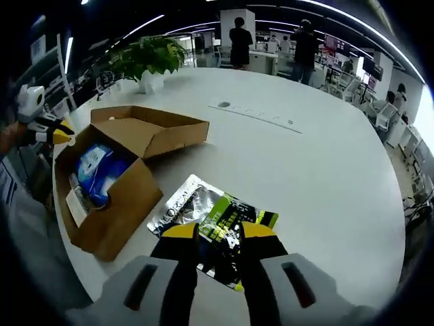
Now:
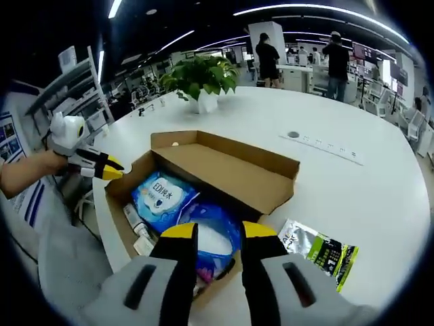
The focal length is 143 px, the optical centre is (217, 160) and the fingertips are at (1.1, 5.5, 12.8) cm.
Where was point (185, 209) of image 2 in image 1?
[101, 165]
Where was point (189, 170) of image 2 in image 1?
[110, 135]
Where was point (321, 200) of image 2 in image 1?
[234, 161]
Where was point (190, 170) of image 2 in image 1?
[111, 135]
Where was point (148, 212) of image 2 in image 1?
[83, 175]
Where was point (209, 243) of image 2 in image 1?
[105, 188]
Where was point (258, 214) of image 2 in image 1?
[136, 159]
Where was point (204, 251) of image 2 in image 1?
[101, 194]
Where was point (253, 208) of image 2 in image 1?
[136, 154]
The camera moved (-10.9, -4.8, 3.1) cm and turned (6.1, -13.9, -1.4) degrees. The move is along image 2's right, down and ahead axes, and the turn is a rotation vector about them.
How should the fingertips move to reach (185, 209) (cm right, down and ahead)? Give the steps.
Same point in image 1: (101, 165)
Lens distortion: too large to triangulate
Estimated depth: about 21.9 cm
Right of the camera: about -5.2 cm
Down from the camera: about 8.0 cm
From the fingertips = (right, down, depth) - fingertips = (-5.2, 8.0, 21.9) - (1.1, 5.5, 12.8) = (-6.3, 2.5, 9.1) cm
Is that point where the fingertips would close? no
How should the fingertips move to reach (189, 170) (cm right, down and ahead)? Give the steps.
Same point in image 1: (110, 135)
Lens distortion: too large to triangulate
Estimated depth: about 23.8 cm
Right of the camera = (x - centre x) * depth / focal length = (189 - 217) * 23.8 / 143 = -4.7 cm
Down from the camera = (y - centre y) * depth / focal length = (170 - 160) * 23.8 / 143 = 1.7 cm
From the fingertips = (right, down, depth) - fingertips = (-4.7, 1.7, 23.8) - (1.1, 5.5, 12.8) = (-5.8, -3.8, 11.0) cm
Is that point where the fingertips would close? no
